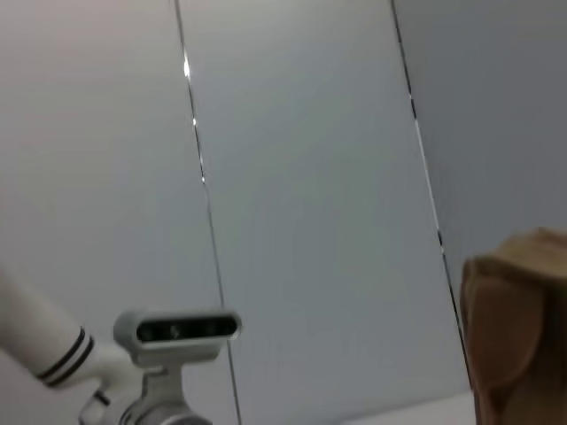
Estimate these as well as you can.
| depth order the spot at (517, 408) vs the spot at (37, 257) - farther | The spot at (37, 257) |
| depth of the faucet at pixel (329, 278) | No faucet in this image |
